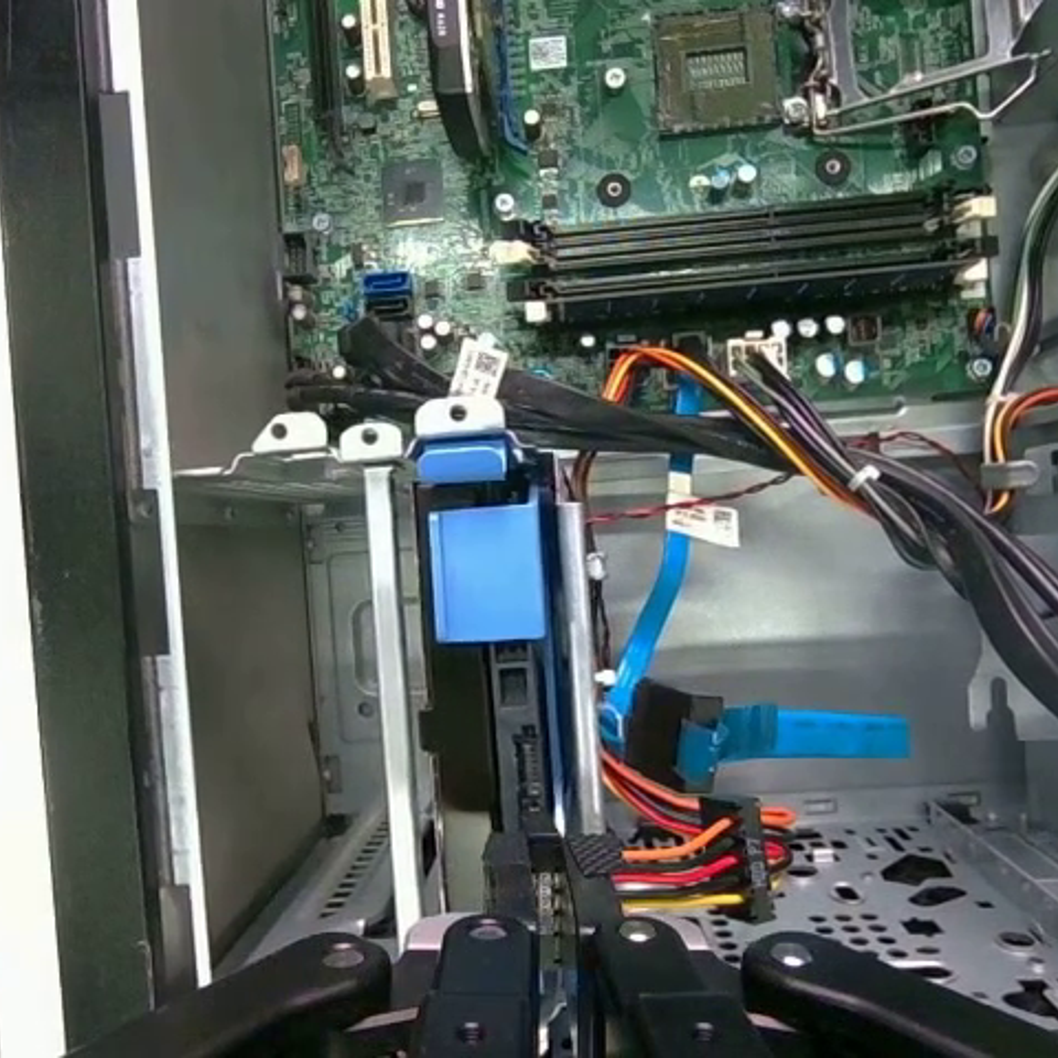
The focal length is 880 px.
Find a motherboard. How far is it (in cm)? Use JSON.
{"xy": [673, 133], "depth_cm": 30.3}
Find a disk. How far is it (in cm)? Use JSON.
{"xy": [492, 642], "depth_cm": 17.5}
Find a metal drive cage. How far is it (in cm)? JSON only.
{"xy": [384, 664], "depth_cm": 17.6}
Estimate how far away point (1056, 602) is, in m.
0.214
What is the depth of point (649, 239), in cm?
30.0
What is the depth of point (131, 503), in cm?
16.6
